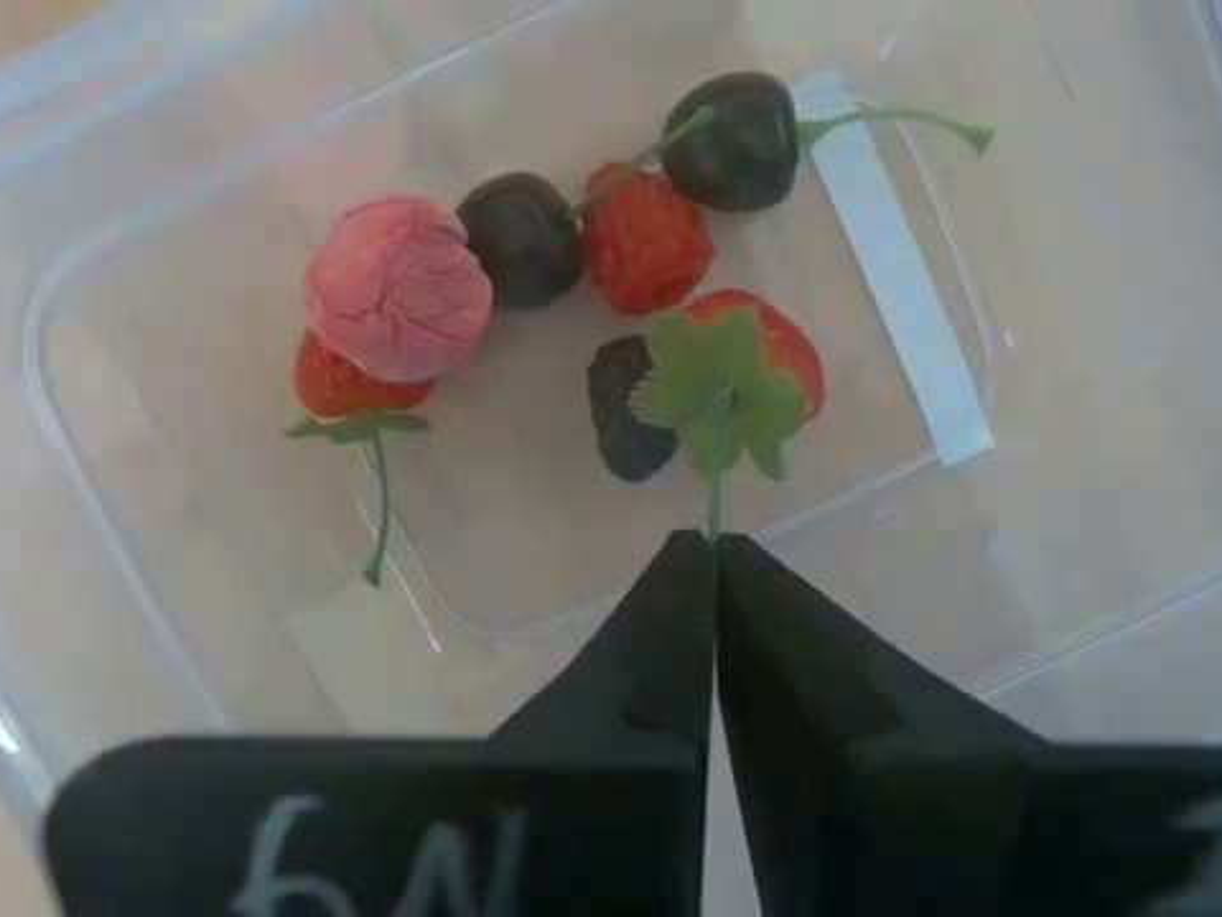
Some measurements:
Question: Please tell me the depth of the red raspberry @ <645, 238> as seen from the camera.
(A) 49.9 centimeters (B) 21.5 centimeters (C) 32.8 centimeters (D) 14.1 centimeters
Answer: D

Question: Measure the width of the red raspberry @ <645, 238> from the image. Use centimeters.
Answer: 2.2 centimeters

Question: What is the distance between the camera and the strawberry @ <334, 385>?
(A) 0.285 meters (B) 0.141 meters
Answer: B

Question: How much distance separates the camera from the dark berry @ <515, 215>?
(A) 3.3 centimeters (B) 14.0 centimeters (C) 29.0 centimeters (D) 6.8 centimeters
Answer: B

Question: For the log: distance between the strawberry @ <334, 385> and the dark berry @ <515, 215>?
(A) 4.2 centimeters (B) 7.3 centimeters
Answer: A

